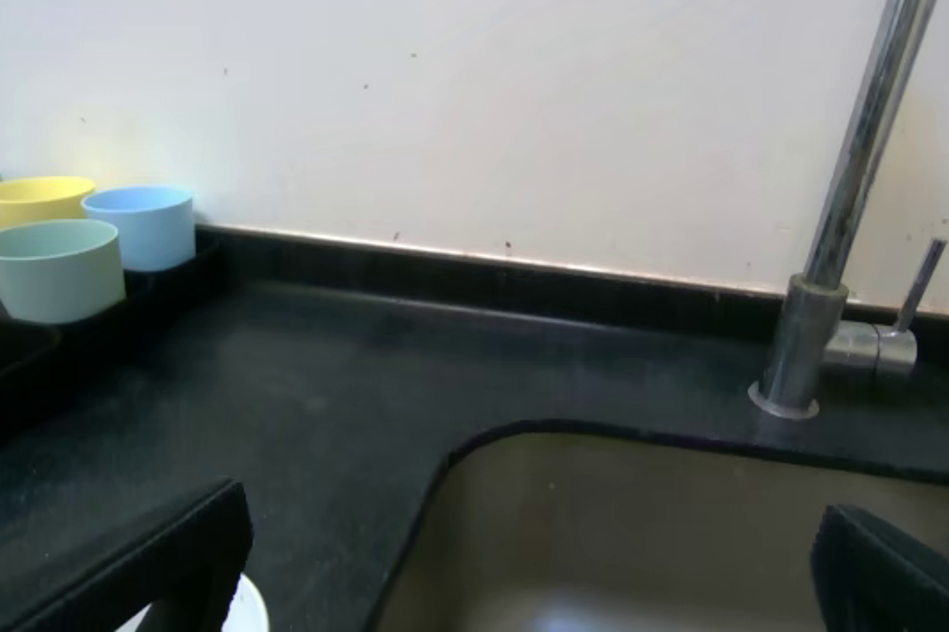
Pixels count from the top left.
Which way is the tap near 837,223 from the gripper, left or right?
(1) left
(2) right
(2) right
How far forward until the jaws are level with the tap near 837,223?
(1) 271 millimetres
(2) 154 millimetres
(1) 271 millimetres
